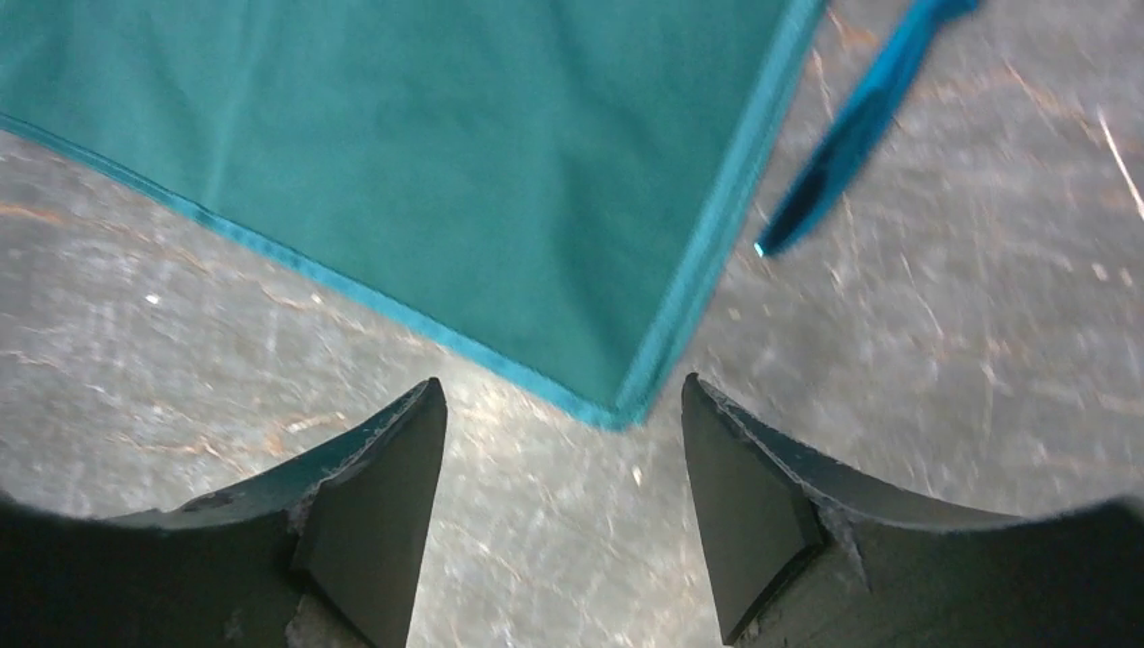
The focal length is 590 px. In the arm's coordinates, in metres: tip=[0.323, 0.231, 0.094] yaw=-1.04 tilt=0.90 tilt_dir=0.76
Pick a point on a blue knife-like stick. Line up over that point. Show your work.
Blue knife-like stick: at (839, 155)
Going straight down, the gripper lands at: (626, 364)
Gap right in the picture ~ 0.077 m
Gap up in the picture ~ 0.076 m
Picture right, in the arm's axes = (cos(yaw), sin(yaw)) = (cos(-1.04), sin(-1.04)) = (0.506, -0.862)
Picture up, in the arm's axes = (-sin(yaw), cos(yaw)) = (0.862, 0.506)
Move = gap right * picture right + gap up * picture up = 0.077 * (0.506, -0.862) + 0.076 * (0.862, 0.506) = (0.104, -0.028) m
Goal = tip + move = (0.323, 0.231) + (0.104, -0.028) = (0.427, 0.203) m
Length of the move = sqrt(0.104**2 + (-0.028)**2) = 0.108 m
Lined up to begin with (within 0.02 m)? 0.108 >= 0.02, so no
